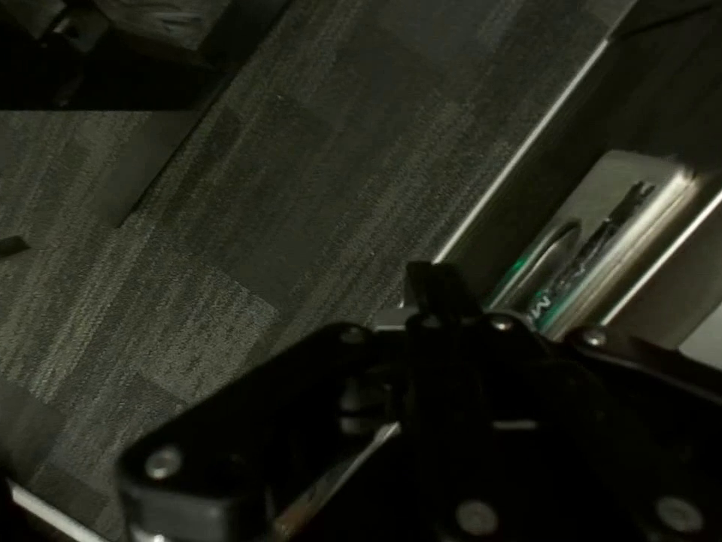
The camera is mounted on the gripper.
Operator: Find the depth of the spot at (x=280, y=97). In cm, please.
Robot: Looks like 105.8 cm.
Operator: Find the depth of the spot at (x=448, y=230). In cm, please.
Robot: Looks like 110.3 cm.
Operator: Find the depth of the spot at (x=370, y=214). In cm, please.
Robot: Looks like 110.2 cm.
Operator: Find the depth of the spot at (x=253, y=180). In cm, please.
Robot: Looks like 110.4 cm.
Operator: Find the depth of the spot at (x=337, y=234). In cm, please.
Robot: Looks like 111.6 cm.
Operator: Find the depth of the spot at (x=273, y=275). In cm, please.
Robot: Looks like 115.1 cm.
